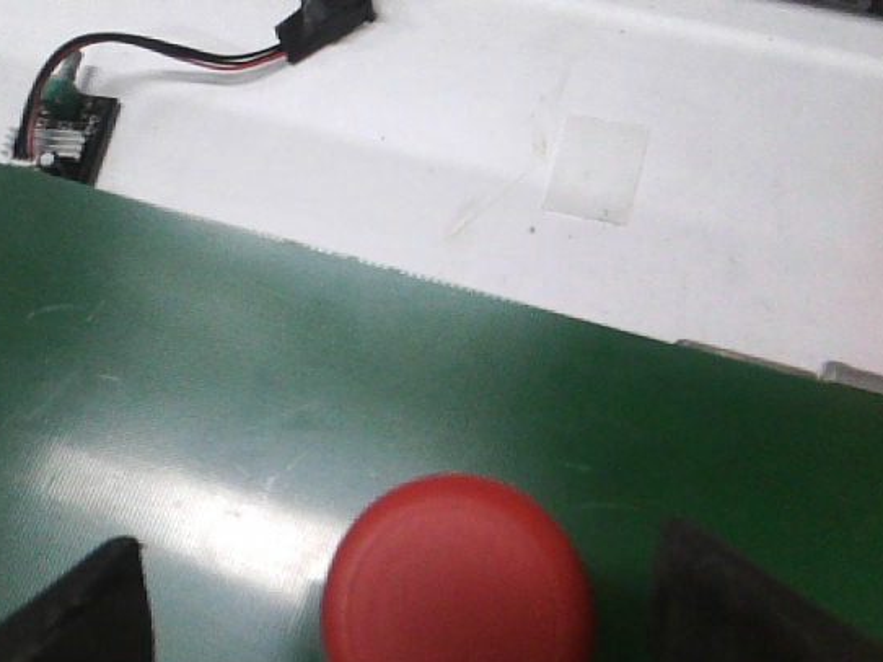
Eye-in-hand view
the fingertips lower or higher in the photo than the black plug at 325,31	Lower
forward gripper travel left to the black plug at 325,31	0.243 m
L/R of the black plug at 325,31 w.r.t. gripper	Left
